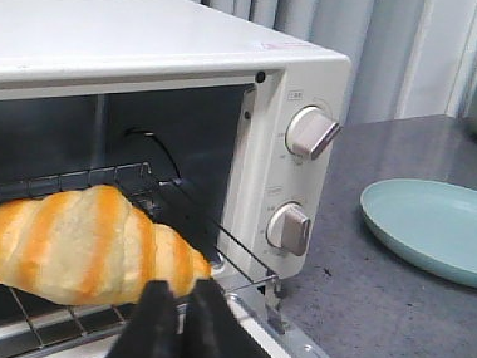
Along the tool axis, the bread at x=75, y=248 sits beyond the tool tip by seven inches.
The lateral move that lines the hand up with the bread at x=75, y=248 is two inches left.
